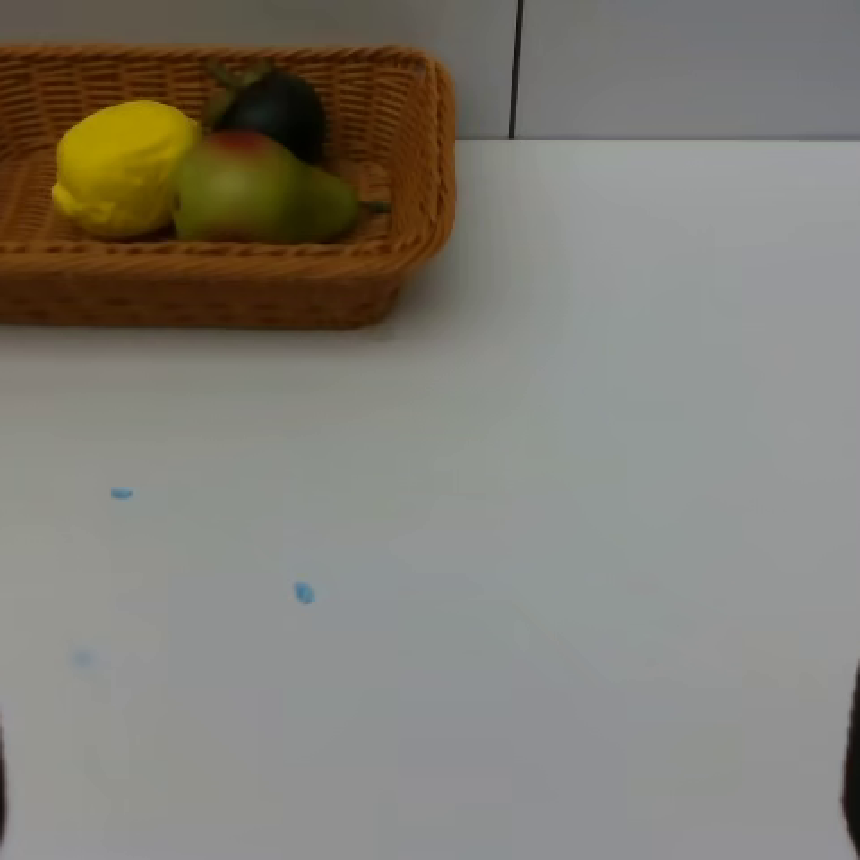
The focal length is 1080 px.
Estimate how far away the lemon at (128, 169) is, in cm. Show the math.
True span ~ 5.7 cm
Opposite edges: (60, 145), (171, 184)
Apparent span = sqrt((171 - 60)**2 + (184 - 145)**2) = 118 px
Distance from the camera = focal length * true span / apparent span = 1080 * 5.7 / 118 = 52.2 cm
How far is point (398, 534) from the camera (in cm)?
46.0
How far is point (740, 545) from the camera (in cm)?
45.2
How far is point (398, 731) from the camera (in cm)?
39.7
